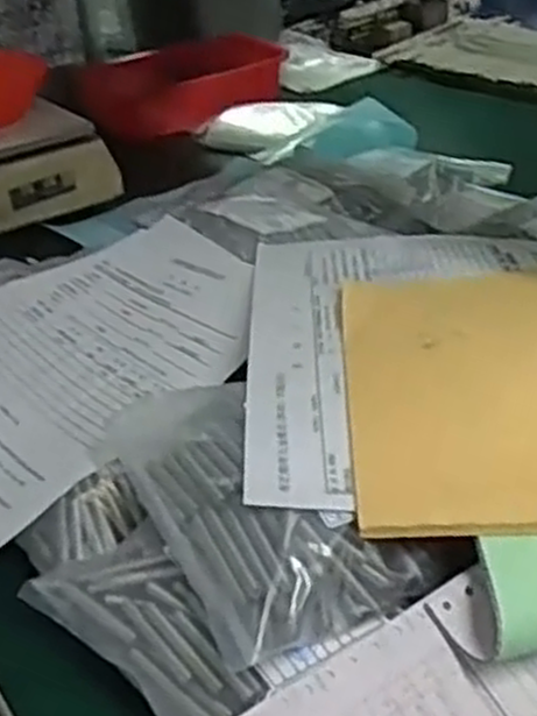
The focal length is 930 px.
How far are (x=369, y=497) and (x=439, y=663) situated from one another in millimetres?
80

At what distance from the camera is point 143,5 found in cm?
164.9

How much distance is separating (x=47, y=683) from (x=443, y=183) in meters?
0.667

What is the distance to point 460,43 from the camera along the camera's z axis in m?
1.561

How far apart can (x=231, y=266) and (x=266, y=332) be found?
13.1 cm

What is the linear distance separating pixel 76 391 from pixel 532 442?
0.990 feet

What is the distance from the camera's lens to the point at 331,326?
574 mm

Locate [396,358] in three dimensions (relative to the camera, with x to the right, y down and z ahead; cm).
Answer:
(7.1, 0.0, 52.9)

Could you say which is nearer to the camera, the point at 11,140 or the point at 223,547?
the point at 223,547

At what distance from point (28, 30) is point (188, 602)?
115.9cm

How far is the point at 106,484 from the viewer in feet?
1.826

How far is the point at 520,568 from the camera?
440 mm

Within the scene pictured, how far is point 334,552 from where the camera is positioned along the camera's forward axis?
0.446 meters

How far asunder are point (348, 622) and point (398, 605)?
26mm

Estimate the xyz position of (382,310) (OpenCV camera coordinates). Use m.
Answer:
(0.068, -0.029, 0.569)

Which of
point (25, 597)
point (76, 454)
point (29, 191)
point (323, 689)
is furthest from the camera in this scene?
point (29, 191)

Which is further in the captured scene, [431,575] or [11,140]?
[11,140]

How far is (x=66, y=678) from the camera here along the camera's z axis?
0.513 meters

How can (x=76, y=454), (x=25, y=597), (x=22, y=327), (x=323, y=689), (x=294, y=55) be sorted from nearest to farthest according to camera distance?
1. (x=323, y=689)
2. (x=25, y=597)
3. (x=76, y=454)
4. (x=22, y=327)
5. (x=294, y=55)

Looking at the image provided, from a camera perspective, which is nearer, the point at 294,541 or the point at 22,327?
the point at 294,541

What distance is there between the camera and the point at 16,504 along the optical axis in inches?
21.98

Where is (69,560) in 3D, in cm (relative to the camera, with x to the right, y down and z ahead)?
(-11.0, 11.1, 50.9)

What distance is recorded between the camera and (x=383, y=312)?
56.6 centimetres
